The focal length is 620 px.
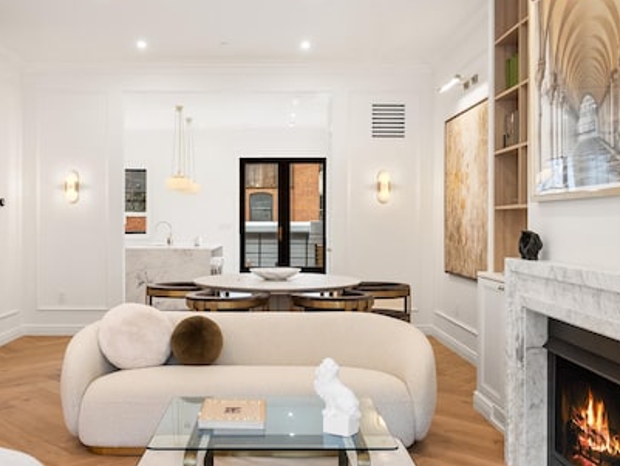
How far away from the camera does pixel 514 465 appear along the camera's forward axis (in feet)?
10.6

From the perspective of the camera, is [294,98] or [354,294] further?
[294,98]

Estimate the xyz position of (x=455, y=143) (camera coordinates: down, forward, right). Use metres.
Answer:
(-0.89, 6.15, 1.42)

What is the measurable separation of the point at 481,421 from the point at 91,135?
505cm

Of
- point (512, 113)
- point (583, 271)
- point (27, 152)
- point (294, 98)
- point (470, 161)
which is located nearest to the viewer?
point (583, 271)

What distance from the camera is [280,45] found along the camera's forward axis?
6196 millimetres

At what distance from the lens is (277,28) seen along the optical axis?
222 inches

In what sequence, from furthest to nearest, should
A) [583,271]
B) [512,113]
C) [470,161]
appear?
1. [470,161]
2. [512,113]
3. [583,271]

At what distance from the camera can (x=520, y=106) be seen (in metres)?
3.94

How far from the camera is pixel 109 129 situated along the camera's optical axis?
6.81 metres

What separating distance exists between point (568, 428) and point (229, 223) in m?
8.38

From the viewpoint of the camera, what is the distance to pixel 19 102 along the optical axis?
6626mm

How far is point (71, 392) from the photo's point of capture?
3323mm

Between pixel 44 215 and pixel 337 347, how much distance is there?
14.3 feet

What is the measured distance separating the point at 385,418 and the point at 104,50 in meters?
4.83

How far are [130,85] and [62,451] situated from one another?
4.55 metres

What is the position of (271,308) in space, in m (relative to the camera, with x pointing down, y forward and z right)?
(0.65, 5.27, -0.34)

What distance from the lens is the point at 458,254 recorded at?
6105 millimetres

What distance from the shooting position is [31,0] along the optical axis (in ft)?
15.8

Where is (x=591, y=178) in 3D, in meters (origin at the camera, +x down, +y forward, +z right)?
(-0.23, 2.65, 1.17)

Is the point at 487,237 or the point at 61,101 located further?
the point at 61,101

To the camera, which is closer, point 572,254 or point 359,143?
point 572,254

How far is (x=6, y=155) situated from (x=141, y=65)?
5.75ft
